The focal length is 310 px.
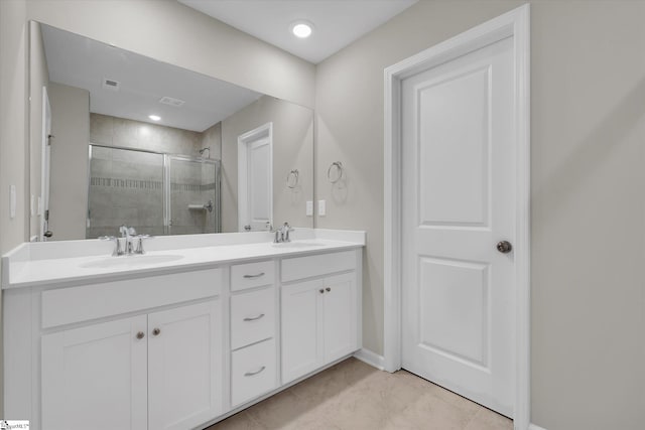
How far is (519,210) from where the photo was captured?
4.87ft

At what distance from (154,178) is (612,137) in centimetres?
230

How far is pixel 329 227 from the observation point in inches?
99.3

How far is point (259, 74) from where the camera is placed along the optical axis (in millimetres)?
2314

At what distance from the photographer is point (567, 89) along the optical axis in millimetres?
1361

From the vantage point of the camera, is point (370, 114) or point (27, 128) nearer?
point (27, 128)

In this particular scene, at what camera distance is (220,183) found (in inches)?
85.6

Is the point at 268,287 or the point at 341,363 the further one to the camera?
the point at 341,363

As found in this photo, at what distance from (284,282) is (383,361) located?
0.94 m

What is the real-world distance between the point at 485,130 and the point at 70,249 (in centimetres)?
228

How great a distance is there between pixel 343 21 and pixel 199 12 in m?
0.94

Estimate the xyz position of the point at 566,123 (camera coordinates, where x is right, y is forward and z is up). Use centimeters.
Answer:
(107, 136, 40)

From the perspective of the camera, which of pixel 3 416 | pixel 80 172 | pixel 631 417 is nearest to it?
pixel 3 416

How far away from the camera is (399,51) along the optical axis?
6.70 ft

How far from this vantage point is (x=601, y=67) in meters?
1.28

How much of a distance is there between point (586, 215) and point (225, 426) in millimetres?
1938

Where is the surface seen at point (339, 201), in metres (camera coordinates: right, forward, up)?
(0.13, 2.44, 0.10)

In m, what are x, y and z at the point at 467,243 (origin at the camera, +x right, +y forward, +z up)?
(0.83, 1.78, -0.16)

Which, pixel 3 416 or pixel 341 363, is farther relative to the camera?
pixel 341 363

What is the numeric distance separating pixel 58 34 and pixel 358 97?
69.1 inches

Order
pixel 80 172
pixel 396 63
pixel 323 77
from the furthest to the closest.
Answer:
pixel 323 77, pixel 396 63, pixel 80 172

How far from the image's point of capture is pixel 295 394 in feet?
6.03

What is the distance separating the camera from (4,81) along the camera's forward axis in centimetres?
103
